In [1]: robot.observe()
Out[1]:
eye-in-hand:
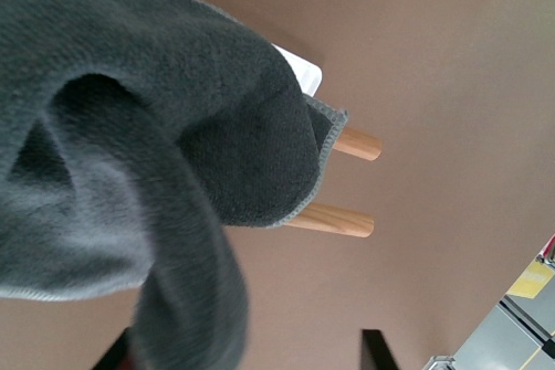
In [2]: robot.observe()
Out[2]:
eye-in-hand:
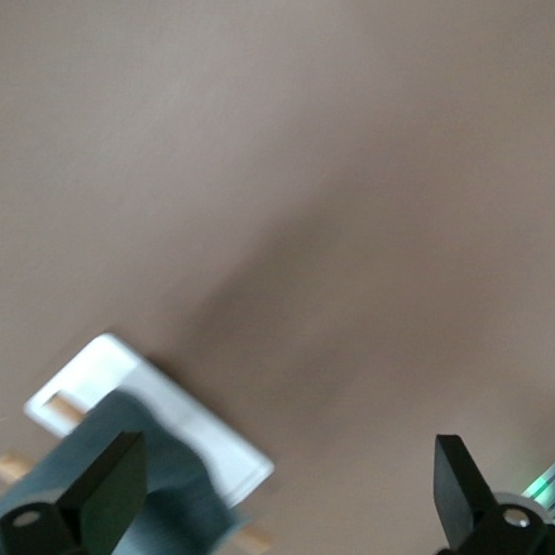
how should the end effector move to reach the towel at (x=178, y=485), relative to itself left 6.9 centimeters, down 7.0 centimeters, forward 9.4 centimeters
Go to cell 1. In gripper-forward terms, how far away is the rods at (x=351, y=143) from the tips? 9.0 centimeters
